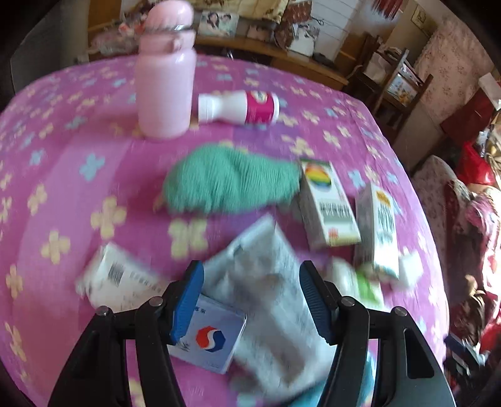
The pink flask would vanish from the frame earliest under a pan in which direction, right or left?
Right

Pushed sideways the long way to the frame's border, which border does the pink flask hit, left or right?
Right

